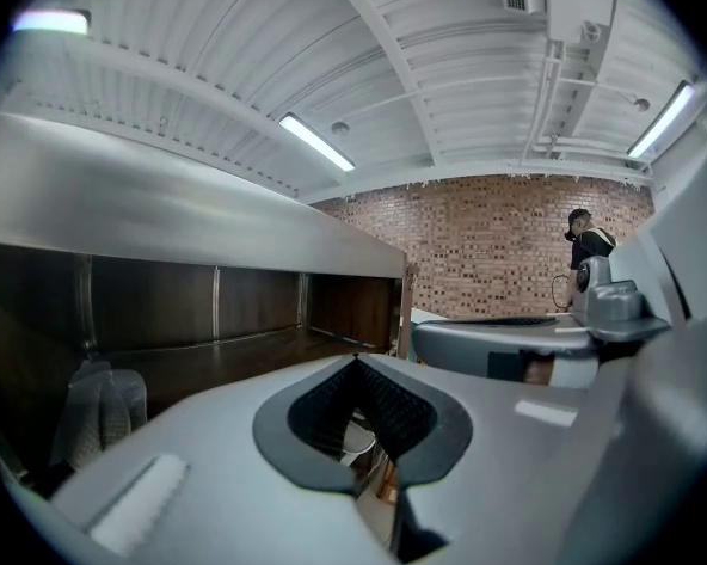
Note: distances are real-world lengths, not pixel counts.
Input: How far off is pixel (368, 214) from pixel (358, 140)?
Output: Just about 115.5 centimetres.
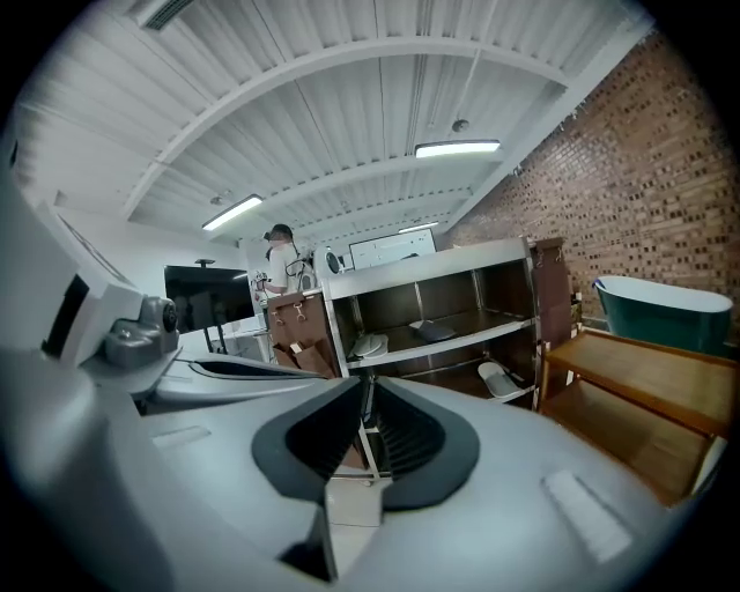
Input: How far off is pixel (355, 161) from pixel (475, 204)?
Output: Just about 293.8 centimetres.
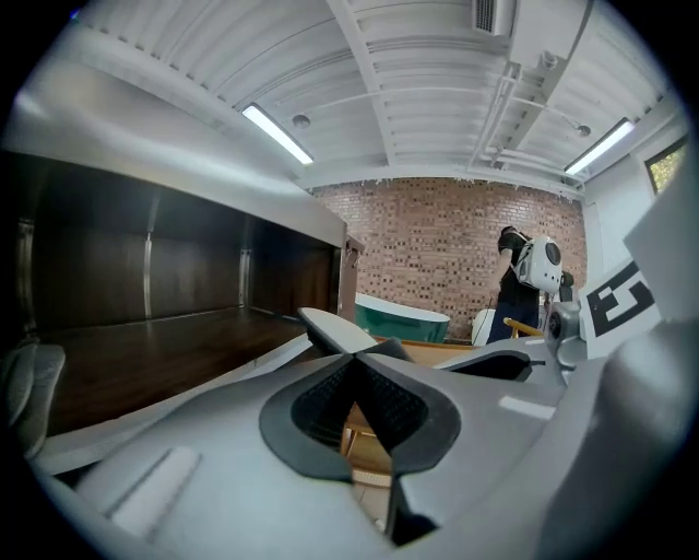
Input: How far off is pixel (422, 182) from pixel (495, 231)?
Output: Just about 129.4 centimetres.
